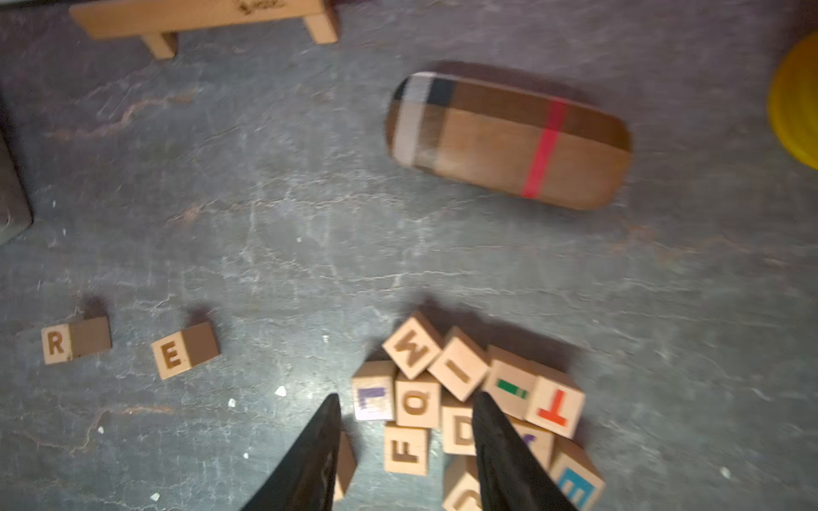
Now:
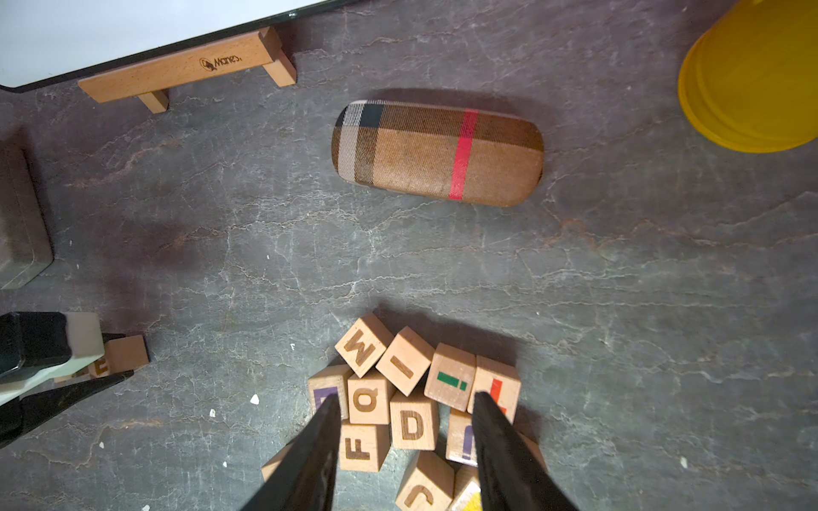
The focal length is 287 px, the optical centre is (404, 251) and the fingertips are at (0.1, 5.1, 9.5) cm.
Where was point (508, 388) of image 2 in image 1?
[570, 398]
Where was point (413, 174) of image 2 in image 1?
[484, 165]
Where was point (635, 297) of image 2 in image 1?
[697, 311]
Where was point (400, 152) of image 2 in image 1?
[472, 138]
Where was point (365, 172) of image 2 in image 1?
[428, 156]
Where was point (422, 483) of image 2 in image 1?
[473, 488]
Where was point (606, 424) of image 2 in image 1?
[654, 434]
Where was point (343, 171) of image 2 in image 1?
[399, 153]
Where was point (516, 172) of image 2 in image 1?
[601, 173]
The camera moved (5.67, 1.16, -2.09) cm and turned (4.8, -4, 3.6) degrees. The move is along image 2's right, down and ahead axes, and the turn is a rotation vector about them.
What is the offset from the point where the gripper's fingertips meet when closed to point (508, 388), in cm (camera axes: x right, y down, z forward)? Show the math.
Same point in image 1: (570, 398)
Lens distortion: small
Corrected for the turn = (570, 398) rotated by (-4.8, 4, -3.6) degrees = (618, 425)
Parallax in x = 618 - 508 = 110 px
Pixels from centre = 618 - 404 = 214 px
Depth = (focal length * move right - pixels from centre * move ahead) / parallax = (287 * 5.67 - 214 * (-2.09)) / 110 = (1627.29 - (-447.26)) / 110 = 2074.55 / 110 = 18.9 cm
Right of the camera ≈ 6.9 cm
Down from the camera ≈ 8.4 cm
From the fingertips = (right, down, depth) - fingertips = (6.9, 8.4, 18.9) - (0.1, 5.1, 9.5) = (6.8, 3.3, 9.4) cm
Would the fingertips close on that exact spot? no
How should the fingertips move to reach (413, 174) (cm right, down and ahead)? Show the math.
Same point in image 1: (484, 165)
Lens distortion: small
Corrected for the turn = (484, 165) rotated by (-4.8, 4, -3.6) degrees = (499, 184)
Parallax in x = 499 - 413 = 86 px
Pixels from centre = 499 - 404 = 95 px
Depth = (focal length * move right - pixels from centre * move ahead) / parallax = (287 * 5.67 - 95 * (-2.09)) / 86 = (1627.29 - (-198.55)) / 86 = 1825.84 / 86 = 21.2 cm
Right of the camera ≈ 0.7 cm
Down from the camera ≈ -5.3 cm
From the fingertips = (right, down, depth) - fingertips = (0.7, -5.3, 21.2) - (0.1, 5.1, 9.5) = (0.6, -10.4, 11.7) cm
Would the fingertips close on that exact spot? no
